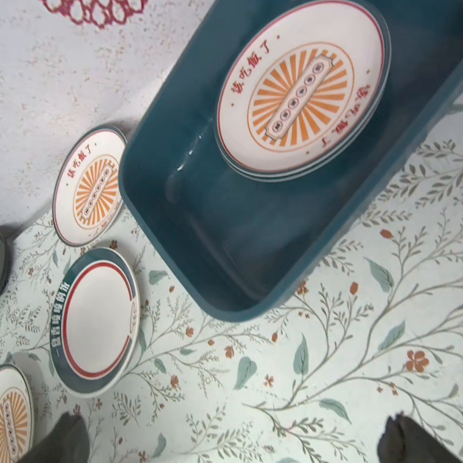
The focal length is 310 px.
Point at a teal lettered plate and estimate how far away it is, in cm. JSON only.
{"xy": [95, 313], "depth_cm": 42.9}
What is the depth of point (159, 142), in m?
0.36
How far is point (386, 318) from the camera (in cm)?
25.1
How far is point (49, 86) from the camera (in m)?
0.42
